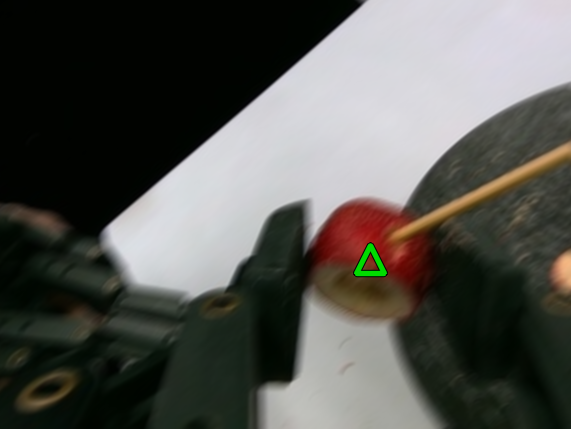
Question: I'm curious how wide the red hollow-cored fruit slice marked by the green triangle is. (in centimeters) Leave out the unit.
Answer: 2.6

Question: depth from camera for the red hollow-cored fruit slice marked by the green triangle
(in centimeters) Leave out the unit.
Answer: 8.1

